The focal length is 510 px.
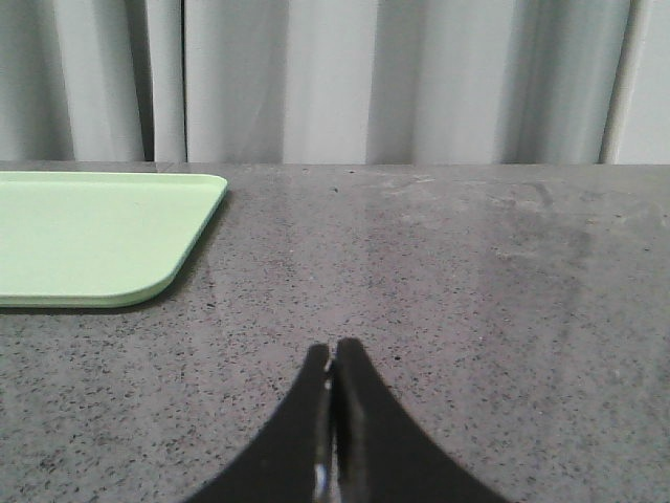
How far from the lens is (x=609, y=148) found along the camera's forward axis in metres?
0.667

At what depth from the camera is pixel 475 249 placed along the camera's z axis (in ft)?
1.363

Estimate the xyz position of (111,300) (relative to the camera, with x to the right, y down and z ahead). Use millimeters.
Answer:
(-133, 37, 314)

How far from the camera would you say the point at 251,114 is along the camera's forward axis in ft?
2.125

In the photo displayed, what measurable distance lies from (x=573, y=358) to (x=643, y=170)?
1.524 feet

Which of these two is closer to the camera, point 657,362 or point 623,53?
point 657,362

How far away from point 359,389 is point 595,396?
21.1 cm

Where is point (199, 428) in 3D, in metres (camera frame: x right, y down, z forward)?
(-0.059, 0.084, 0.231)

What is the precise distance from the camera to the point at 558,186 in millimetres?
580

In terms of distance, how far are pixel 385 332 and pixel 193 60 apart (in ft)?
1.480

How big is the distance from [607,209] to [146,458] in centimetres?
47.2

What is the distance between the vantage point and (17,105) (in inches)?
25.55

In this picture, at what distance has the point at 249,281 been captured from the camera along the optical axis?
0.359 meters

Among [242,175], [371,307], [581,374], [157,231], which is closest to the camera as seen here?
[581,374]

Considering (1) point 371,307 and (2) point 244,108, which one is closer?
(1) point 371,307

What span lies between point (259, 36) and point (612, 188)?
1.431 feet

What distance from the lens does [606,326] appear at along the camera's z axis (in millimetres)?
312

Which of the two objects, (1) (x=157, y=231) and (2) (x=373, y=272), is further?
(1) (x=157, y=231)

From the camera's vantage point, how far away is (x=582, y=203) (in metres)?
0.524

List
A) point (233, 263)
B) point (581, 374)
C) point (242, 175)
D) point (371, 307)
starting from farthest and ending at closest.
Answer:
point (242, 175) > point (233, 263) > point (371, 307) > point (581, 374)

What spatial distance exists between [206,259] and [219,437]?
0.186 m

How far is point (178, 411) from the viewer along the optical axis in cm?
24.1

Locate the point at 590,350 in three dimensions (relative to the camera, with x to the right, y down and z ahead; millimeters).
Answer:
(144, 62, 289)
